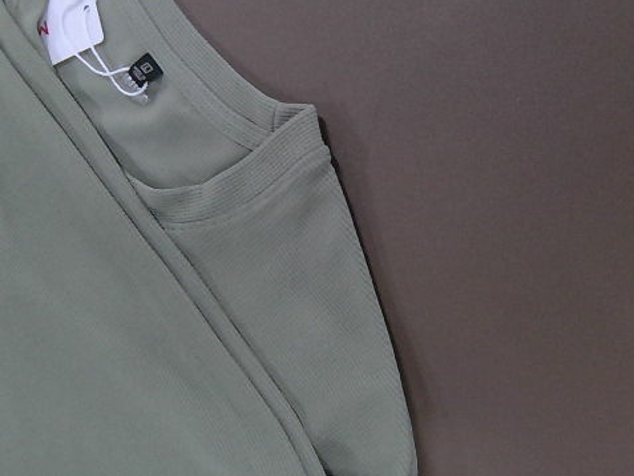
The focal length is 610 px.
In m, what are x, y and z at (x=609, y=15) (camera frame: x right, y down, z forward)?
(0.113, -0.086, 0.236)

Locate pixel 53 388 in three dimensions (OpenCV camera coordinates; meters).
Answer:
(-0.143, 0.082, 0.335)

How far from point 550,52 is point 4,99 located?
27.5 cm

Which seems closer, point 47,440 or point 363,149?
point 363,149

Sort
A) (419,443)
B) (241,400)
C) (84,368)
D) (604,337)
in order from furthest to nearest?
(84,368), (241,400), (419,443), (604,337)

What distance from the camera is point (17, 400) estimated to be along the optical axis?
34.4 centimetres

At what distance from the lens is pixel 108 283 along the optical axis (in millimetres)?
319

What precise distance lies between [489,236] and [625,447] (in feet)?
0.318

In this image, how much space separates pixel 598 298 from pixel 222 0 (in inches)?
8.32

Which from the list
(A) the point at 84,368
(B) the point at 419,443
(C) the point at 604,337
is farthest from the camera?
(A) the point at 84,368

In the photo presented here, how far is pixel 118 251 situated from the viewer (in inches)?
12.45

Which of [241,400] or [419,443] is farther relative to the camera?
[241,400]

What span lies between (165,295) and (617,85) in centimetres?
22.2

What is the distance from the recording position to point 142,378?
0.313m

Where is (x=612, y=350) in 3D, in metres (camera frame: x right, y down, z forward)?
(0.115, 0.044, 0.242)

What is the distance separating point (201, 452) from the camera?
11.93 inches

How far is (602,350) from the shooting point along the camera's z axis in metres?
0.243

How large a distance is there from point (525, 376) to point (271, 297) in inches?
4.54

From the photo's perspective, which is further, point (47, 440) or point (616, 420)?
point (47, 440)

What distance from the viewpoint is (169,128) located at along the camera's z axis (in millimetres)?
302

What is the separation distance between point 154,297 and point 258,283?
5.9 centimetres

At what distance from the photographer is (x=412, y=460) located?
0.267 meters

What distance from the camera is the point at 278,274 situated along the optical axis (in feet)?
0.936
